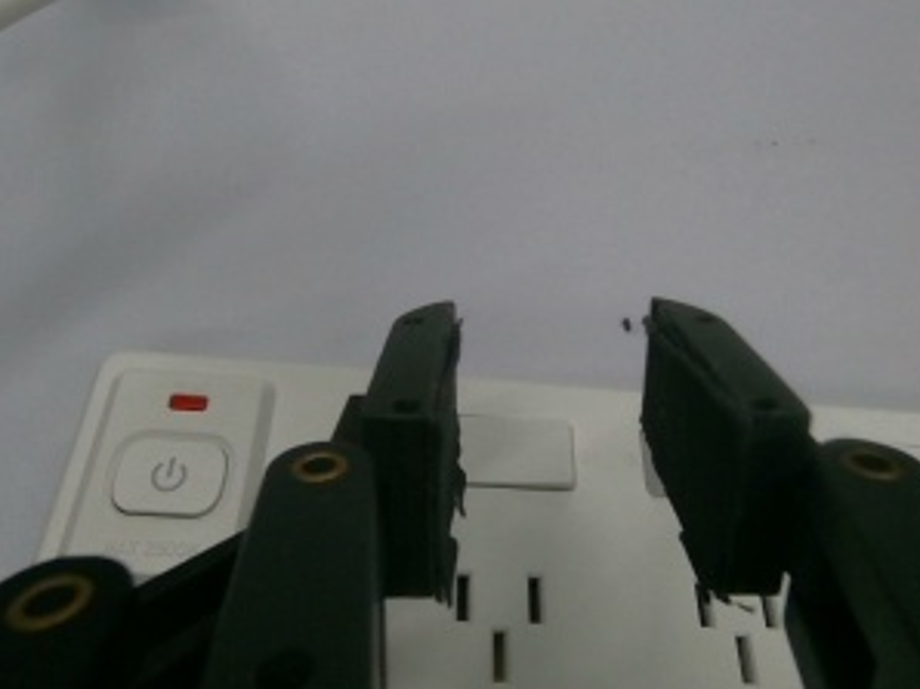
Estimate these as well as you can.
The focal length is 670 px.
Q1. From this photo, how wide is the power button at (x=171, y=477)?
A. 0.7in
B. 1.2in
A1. A

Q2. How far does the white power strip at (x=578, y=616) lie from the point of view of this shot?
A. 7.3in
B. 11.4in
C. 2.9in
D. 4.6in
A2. D

